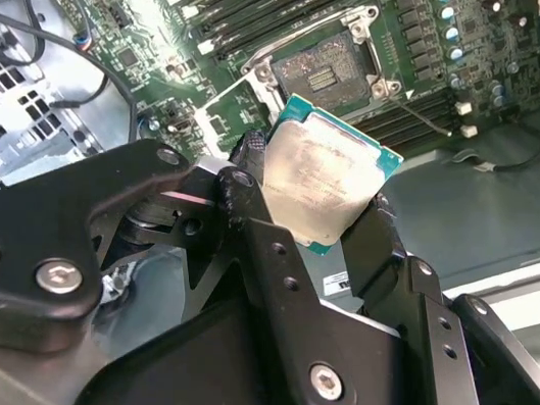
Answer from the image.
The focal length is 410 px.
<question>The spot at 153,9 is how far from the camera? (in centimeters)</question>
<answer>27.7</answer>
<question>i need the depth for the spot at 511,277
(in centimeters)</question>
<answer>20.1</answer>
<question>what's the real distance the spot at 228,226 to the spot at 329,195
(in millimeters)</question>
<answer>58</answer>
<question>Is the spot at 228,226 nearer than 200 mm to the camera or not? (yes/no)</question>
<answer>Yes.</answer>
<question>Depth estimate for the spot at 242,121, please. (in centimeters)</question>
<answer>32.0</answer>
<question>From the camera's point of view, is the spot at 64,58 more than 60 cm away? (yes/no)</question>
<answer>No.</answer>
